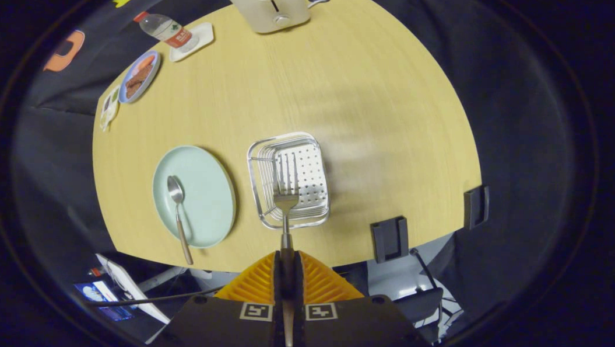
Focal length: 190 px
The camera is separated from the pale green plate near (204,191) by 29 centimeters.
Measured from the camera, the spoon near (178,208) is 30 centimeters away.
From the viewpoint of this photo, the wooden table near (368,109) is 27 centimeters away.
